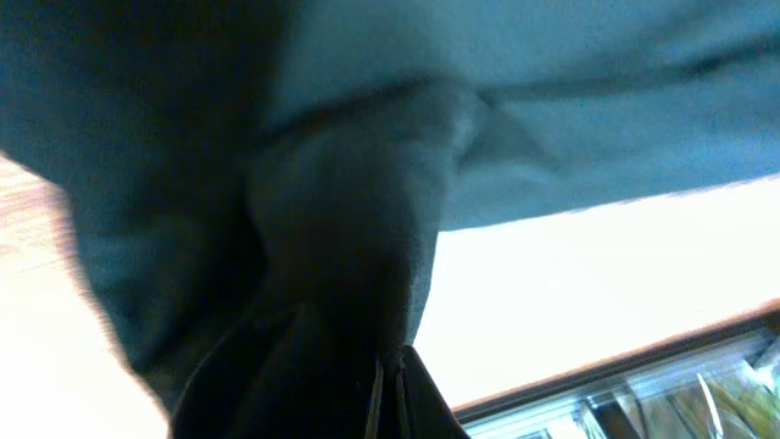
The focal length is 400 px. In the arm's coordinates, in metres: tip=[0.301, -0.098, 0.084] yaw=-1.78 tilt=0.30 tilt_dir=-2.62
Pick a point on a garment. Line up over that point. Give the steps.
Garment: at (266, 135)
Where the gripper would land: (348, 183)
Error right in the picture ≈ -0.029 m
Error up in the picture ≈ 0.016 m
Picture right, in the arm's axes = (cos(yaw), sin(yaw)) = (cos(-1.78), sin(-1.78)) = (-0.208, -0.978)
Picture up, in the arm's axes = (-sin(yaw), cos(yaw)) = (0.978, -0.208)
Move = error right × picture right + error up × picture up = -0.029 × (-0.208, -0.978) + 0.016 × (0.978, -0.208) = (0.022, 0.025) m
Target = tip + move = (0.301, -0.098) + (0.022, 0.025) = (0.323, -0.073) m
Length of the move = √(0.022² + 0.025²) = 0.033 m
Lined up already (within 0.02 m)? 0.033 ≥ 0.02, so no
